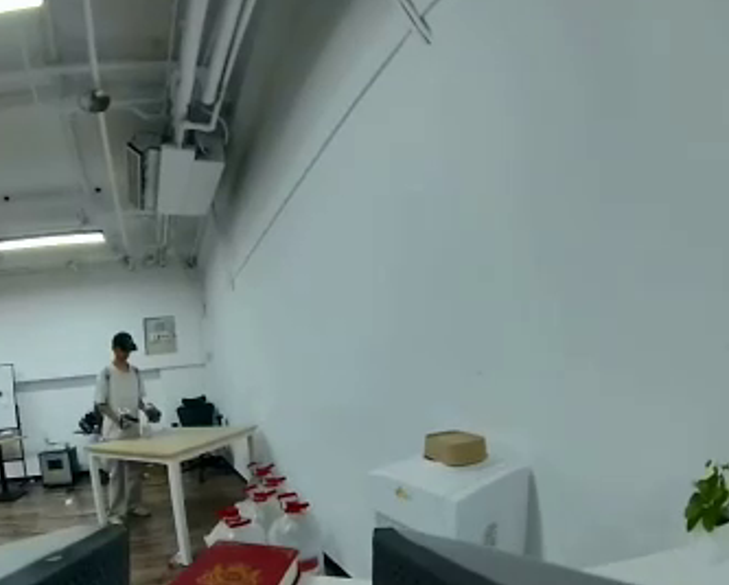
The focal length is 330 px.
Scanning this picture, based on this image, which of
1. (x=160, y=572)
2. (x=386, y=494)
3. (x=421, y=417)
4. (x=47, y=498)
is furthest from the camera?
(x=47, y=498)

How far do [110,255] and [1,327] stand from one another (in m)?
1.936

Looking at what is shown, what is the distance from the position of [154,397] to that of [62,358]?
1.452m

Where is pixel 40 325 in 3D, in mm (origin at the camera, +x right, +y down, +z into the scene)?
(-4295, 235, 3093)

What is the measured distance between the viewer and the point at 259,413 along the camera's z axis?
248.2 cm

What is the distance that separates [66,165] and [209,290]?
2.246 metres

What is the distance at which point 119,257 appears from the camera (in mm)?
3898

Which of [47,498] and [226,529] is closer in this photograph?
[226,529]

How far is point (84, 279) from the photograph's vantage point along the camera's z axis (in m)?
3.617

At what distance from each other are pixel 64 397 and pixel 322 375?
408.5cm

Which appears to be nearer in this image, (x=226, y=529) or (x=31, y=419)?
(x=226, y=529)

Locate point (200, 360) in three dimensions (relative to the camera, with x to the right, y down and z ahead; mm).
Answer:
(-2336, 940, 4318)

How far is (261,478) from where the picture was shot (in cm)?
180.7

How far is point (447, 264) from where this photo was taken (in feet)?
3.382

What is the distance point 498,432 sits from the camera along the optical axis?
859 millimetres

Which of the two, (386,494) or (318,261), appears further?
(318,261)

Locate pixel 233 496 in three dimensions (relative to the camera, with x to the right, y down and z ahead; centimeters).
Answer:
(-116.0, 194.5, 260.5)

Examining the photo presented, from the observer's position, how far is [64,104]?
1716mm

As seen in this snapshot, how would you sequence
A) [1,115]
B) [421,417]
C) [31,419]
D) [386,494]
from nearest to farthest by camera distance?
[386,494] → [421,417] → [1,115] → [31,419]

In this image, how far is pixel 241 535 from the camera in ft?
3.839

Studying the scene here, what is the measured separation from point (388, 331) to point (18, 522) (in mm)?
3583

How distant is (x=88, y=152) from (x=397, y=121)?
2.980 m

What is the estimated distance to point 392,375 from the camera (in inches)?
47.79
